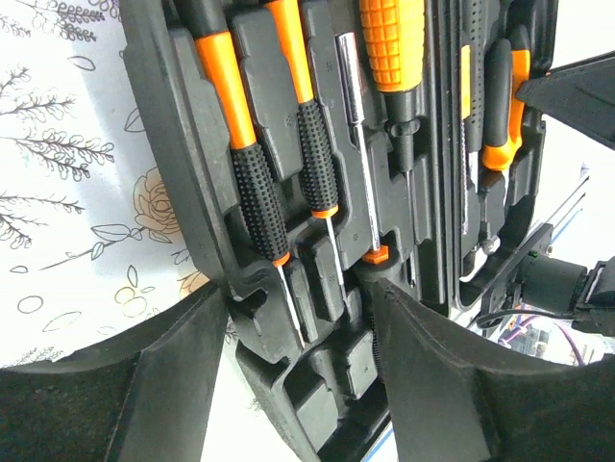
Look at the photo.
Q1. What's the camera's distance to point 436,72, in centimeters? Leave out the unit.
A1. 18.7

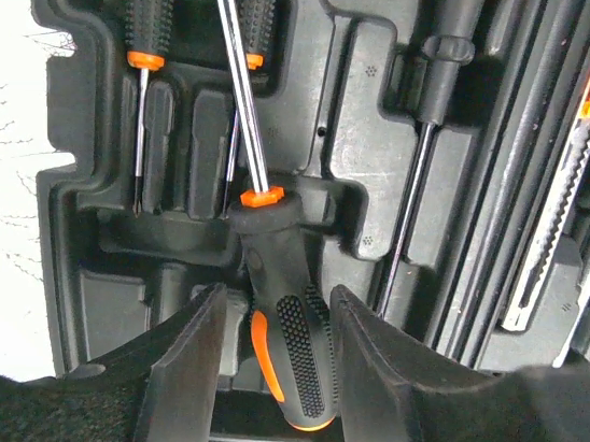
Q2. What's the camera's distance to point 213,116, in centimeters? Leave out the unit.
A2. 13.2

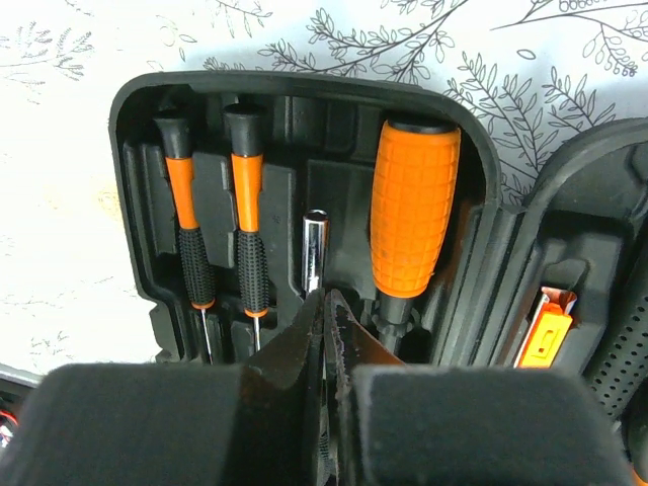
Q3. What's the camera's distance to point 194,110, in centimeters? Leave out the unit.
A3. 15.1

